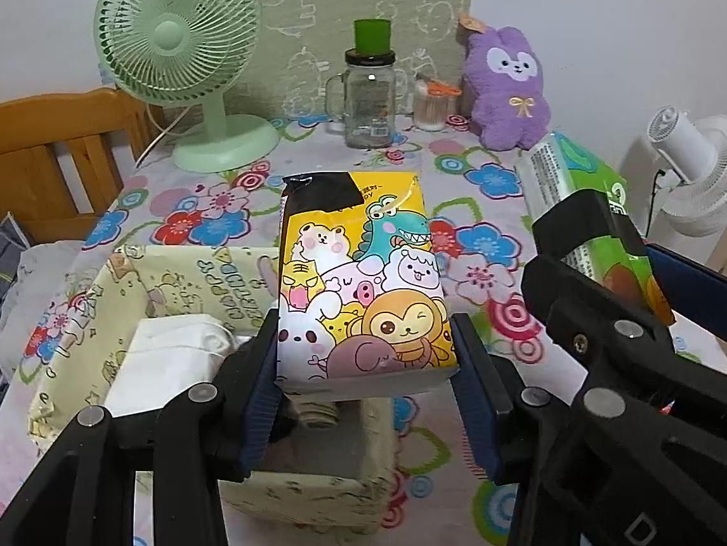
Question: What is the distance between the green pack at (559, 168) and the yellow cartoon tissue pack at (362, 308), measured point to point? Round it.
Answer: About 8 cm

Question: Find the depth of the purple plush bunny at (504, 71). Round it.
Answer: About 55 cm

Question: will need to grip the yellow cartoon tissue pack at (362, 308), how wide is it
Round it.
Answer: About 5 cm

